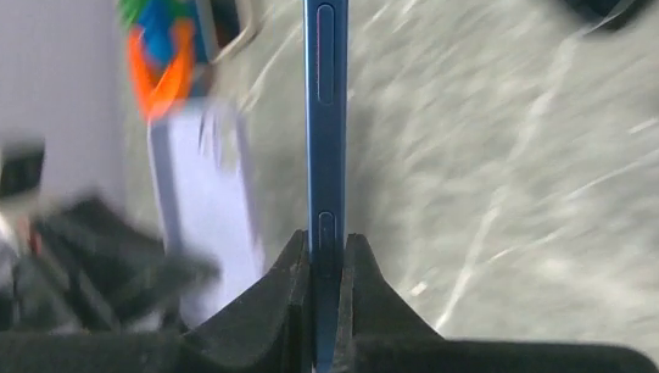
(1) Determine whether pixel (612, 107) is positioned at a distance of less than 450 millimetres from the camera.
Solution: yep
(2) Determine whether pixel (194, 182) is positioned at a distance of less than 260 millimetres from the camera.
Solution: nope
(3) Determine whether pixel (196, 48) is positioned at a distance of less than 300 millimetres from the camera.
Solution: nope
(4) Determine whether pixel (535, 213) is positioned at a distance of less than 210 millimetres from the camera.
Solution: nope
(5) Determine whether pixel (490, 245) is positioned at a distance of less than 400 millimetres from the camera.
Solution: yep
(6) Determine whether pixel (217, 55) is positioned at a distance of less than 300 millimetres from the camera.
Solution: nope
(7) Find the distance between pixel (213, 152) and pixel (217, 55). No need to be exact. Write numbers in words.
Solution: one hundred ninety-four millimetres
